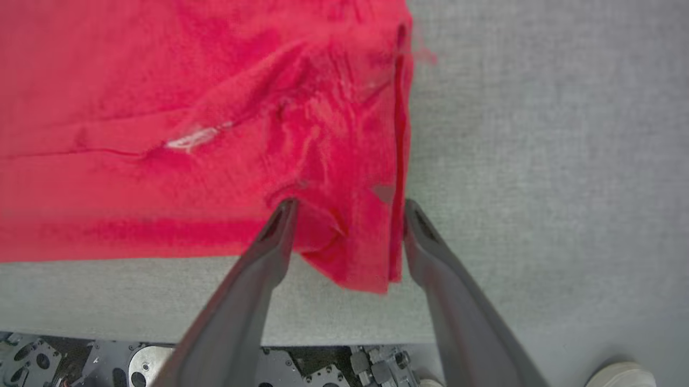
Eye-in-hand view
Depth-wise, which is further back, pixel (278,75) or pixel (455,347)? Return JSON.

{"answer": "pixel (278,75)"}

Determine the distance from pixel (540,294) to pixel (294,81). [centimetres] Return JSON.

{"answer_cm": 14.2}

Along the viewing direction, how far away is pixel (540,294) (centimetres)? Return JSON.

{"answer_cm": 11.9}

